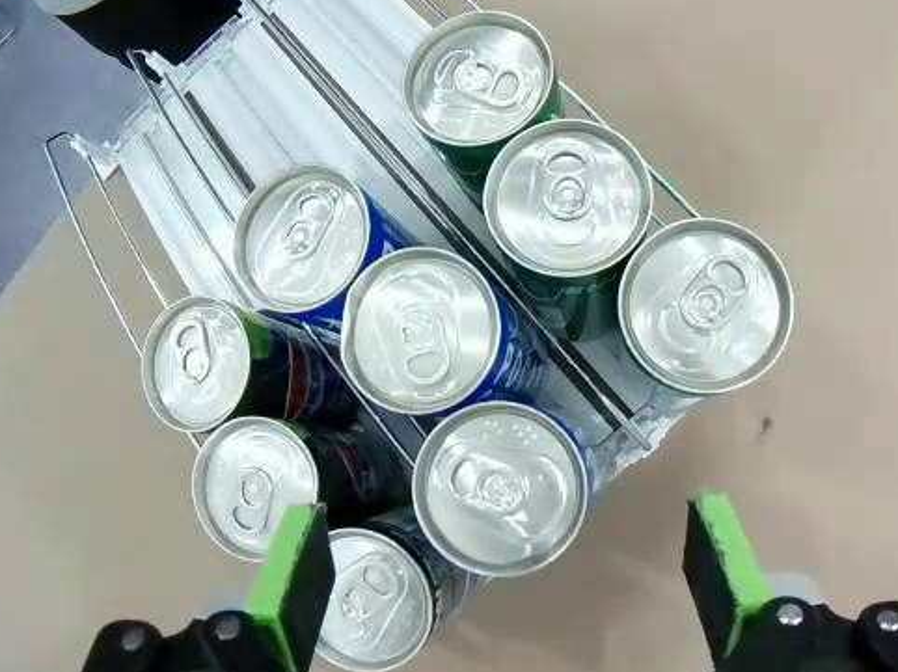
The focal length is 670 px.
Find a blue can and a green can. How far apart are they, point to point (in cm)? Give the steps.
Blue can: at (310, 231), depth ≈ 21.6 cm
Green can: at (479, 79), depth ≈ 21.7 cm
Offset across the image ≈ 7.6 cm
Depth offset = 21.7 − 21.6 = 0.1 cm
Straight-line distance = √(offset across the image² + depth offset²) = √(7.6² + 0.1²) = 7.6 cm
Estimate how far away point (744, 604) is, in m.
0.10
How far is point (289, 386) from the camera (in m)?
0.26
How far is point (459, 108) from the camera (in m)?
0.22
